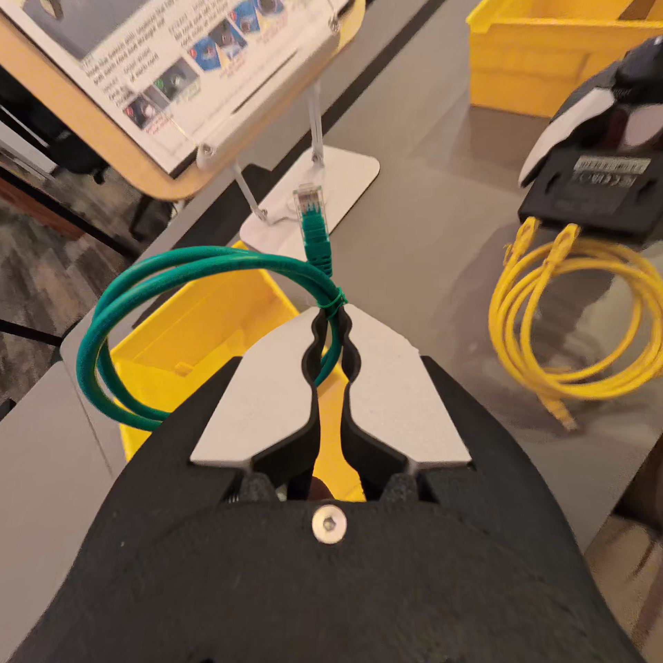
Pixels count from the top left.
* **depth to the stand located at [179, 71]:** 11.0 inches
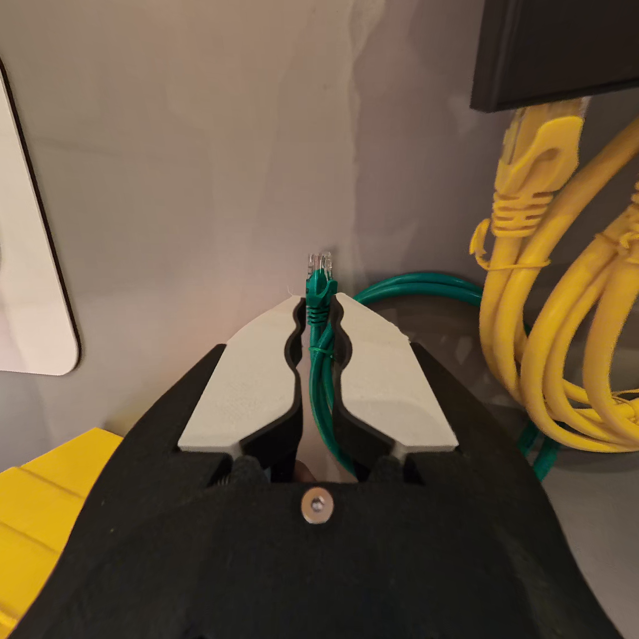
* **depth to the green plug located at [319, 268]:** 5.5 inches
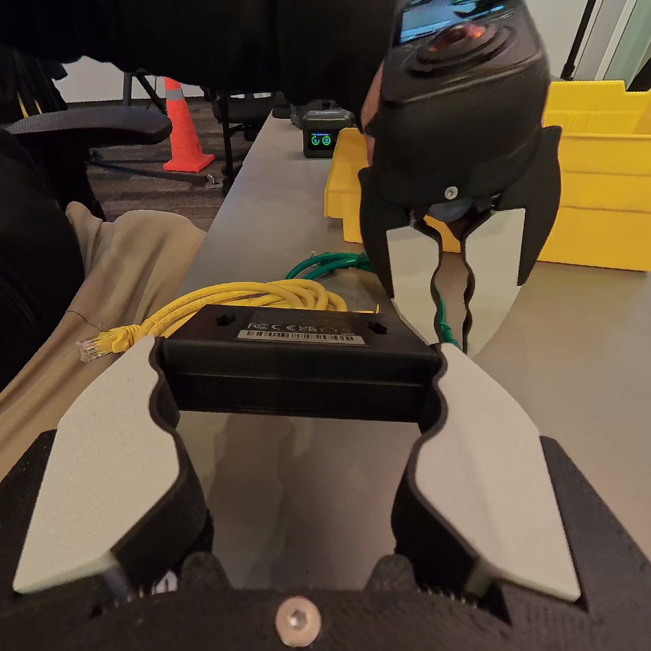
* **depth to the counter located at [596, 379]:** 9.7 inches
